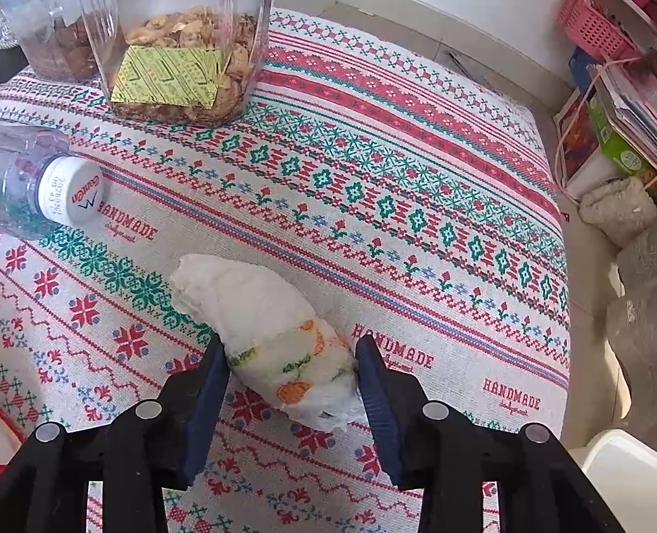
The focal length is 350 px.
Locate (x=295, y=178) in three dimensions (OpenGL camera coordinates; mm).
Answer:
(-16, 44, -172)

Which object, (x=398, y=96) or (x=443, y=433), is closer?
(x=443, y=433)

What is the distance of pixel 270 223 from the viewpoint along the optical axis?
0.16 m

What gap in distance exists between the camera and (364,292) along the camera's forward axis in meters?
0.16

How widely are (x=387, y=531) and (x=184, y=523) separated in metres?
0.08

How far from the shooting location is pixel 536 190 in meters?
0.21

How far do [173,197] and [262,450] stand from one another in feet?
0.40

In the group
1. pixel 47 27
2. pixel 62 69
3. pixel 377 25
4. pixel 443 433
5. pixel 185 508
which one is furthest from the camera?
pixel 377 25

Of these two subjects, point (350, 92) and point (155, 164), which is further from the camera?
point (350, 92)

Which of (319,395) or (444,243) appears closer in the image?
(319,395)

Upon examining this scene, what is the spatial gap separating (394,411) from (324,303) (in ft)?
0.25

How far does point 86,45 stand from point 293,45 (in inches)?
6.06

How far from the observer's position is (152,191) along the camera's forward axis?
154 millimetres

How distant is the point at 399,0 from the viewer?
0.75 metres

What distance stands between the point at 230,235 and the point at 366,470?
0.12 metres

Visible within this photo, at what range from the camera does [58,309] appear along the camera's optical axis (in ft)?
0.41

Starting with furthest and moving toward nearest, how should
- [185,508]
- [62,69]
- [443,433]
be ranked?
[62,69]
[185,508]
[443,433]

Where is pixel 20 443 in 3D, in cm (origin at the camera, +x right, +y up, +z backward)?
(-13.1, -8.0, -9.3)

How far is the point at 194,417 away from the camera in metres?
0.07

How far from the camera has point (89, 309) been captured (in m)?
0.13

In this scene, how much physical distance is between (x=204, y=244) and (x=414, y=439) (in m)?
0.12

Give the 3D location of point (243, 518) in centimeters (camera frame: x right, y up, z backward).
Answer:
(-3.1, -9.9, -10.9)

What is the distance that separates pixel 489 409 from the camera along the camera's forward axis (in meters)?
0.14
